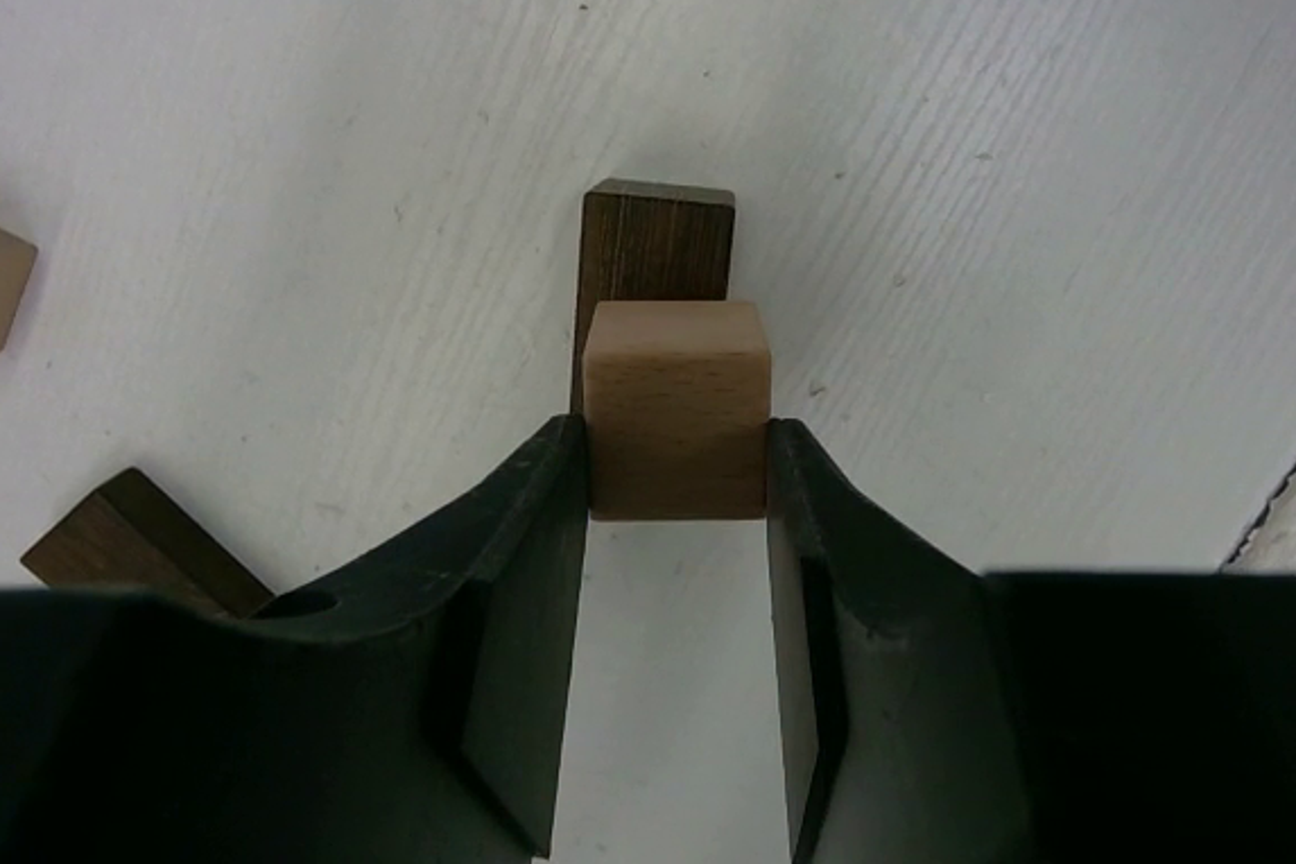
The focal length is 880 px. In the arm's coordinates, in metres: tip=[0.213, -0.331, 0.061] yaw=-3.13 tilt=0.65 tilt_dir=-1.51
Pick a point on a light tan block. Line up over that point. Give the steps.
Light tan block: pixel (677, 399)
Spot straight below the gripper: (669, 482)
Gap right in the image ≈ 0.001 m
Gap up in the image ≈ 0.016 m
Image right, in the arm's axes = (cos(yaw), sin(yaw)) = (cos(-3.13), sin(-3.13)) = (-1.000, -0.012)
Image up, in the arm's axes = (-sin(yaw), cos(yaw)) = (0.012, -1.000)
Move = gap right × image right + gap up × image up = 0.001 × (-1.000, -0.012) + 0.016 × (0.012, -1.000) = (-0.001, -0.016) m
Goal = tip + move = (0.213, -0.331) + (-0.001, -0.016) = (0.212, -0.347) m
Length of the move = √((-0.001)² + (-0.016)²) = 0.016 m
Lined up before moving (within 0.02 m)? 0.016 < 0.02, so yes
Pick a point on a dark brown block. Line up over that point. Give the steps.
Dark brown block: pixel (654, 247)
Spot straight below the gripper: (669, 482)
Gap right in the image ≈ -0.006 m
Gap up in the image ≈ 0.036 m
Image right, in the arm's axes = (cos(yaw), sin(yaw)) = (cos(-3.13), sin(-3.13)) = (-1.000, -0.012)
Image up, in the arm's axes = (-sin(yaw), cos(yaw)) = (0.012, -1.000)
Move = gap right × image right + gap up × image up = -0.006 × (-1.000, -0.012) + 0.036 × (0.012, -1.000) = (0.006, -0.036) m
Goal = tip + move = (0.213, -0.331) + (0.006, -0.036) = (0.219, -0.367) m
Length of the move = √(0.006² + (-0.036)²) = 0.036 m
Lined up before moving (within 0.02 m)? 0.036 ≥ 0.02, so no
